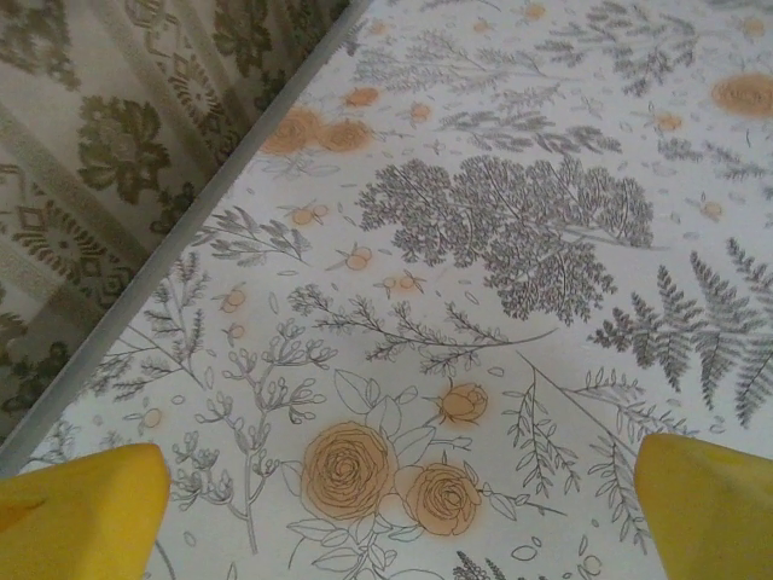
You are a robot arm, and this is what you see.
**Question:** How far must you still advance to be level with the sheet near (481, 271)?
A. 7.4 centimeters
B. 59.9 centimeters
C. 29.9 centimeters
D. 14.9 centimeters
**Answer:** D

**Question:** How far to the side of the end effector does the sheet lie?
A. 4.3 centimeters to the left
B. 4.3 centimeters to the right
**Answer:** B

